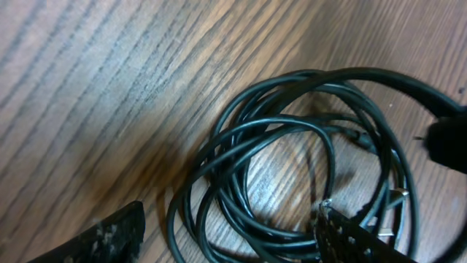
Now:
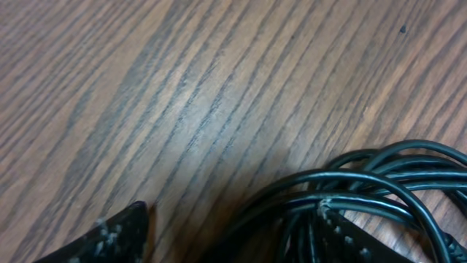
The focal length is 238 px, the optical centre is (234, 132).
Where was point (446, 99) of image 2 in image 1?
out of view
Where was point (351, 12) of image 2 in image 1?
out of view
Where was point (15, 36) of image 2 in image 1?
out of view
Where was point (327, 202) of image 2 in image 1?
on the gripper
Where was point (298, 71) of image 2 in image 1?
out of view
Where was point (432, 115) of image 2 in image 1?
out of view
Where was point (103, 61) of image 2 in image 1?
out of view
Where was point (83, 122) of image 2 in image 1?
out of view
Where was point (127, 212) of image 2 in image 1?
on the gripper
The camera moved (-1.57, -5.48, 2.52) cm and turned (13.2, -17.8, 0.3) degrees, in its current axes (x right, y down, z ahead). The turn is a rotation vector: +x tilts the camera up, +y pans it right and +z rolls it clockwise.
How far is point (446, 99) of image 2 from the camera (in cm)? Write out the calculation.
Match in image 1: out of view, so can't triangulate
Depth by eye ~ 12.1 cm
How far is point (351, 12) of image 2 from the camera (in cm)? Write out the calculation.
Match in image 1: out of view, so can't triangulate
Depth by eye ~ 12.9 cm
